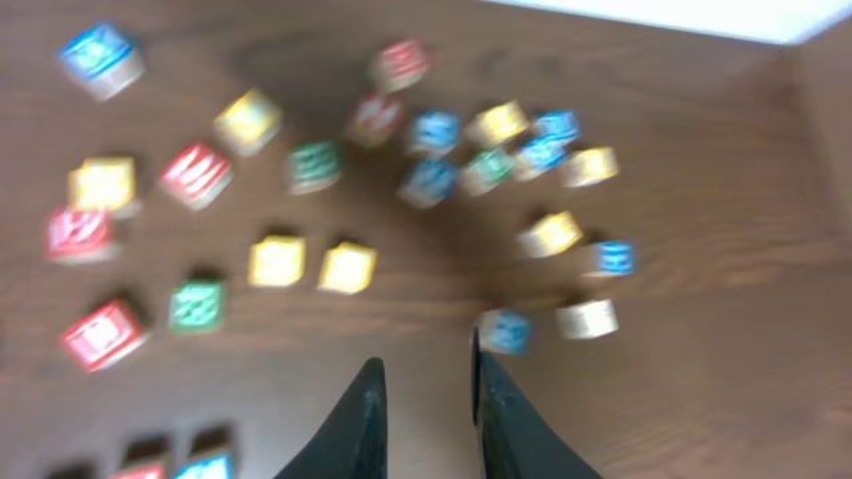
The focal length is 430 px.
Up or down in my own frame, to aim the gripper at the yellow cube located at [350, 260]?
Down.
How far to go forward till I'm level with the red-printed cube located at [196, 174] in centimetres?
24 centimetres.
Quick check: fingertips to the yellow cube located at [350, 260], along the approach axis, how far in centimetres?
23 centimetres.
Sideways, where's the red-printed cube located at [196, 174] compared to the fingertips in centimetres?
17 centimetres left.
